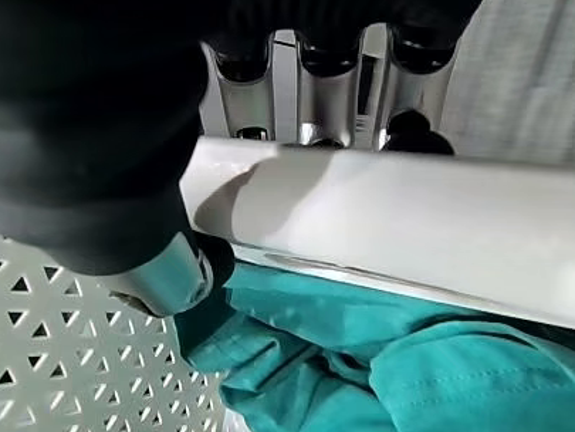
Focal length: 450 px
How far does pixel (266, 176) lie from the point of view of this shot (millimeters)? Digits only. 105
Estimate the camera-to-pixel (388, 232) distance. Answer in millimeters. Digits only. 95
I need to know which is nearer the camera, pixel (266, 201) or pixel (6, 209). pixel (6, 209)
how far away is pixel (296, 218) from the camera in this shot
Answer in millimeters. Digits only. 102
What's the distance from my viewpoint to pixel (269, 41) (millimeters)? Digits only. 119
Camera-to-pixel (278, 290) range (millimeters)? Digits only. 155
